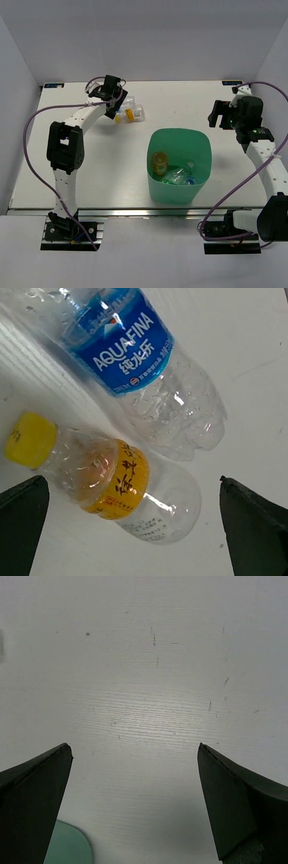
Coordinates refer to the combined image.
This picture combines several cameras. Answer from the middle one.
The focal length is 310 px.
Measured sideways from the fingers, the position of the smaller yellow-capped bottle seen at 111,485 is 15 mm to the left.
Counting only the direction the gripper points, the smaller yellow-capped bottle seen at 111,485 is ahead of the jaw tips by 25 mm.
